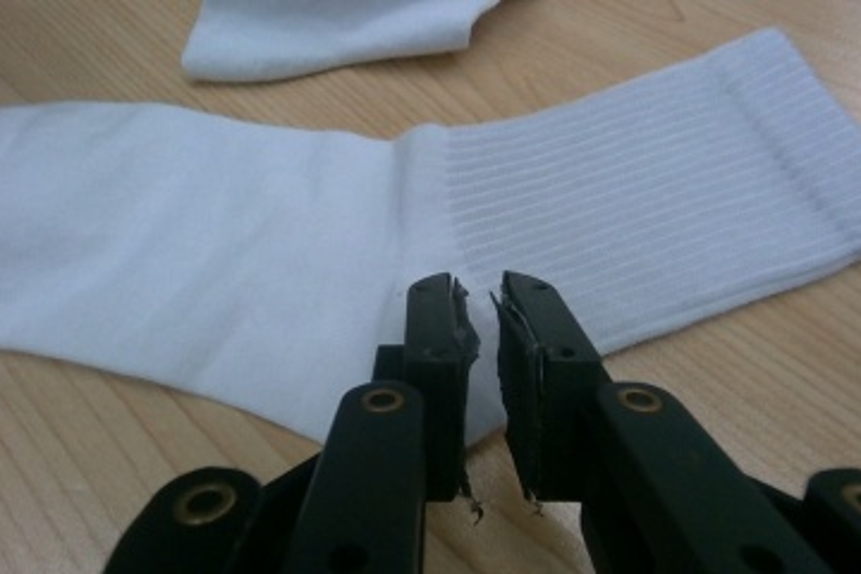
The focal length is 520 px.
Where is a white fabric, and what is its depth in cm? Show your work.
Position in the image: (259, 39)
Endpoints: (190, 40), (467, 40)
Span in pixels = 467 - 190 = 277 px
True span ~ 8.7 cm
Depth = focal length * true span / span in pixels = 520 * 8.7 / 277 = 16.3 cm
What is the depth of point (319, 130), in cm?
15.6
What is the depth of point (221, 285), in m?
0.14
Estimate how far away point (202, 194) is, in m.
0.15
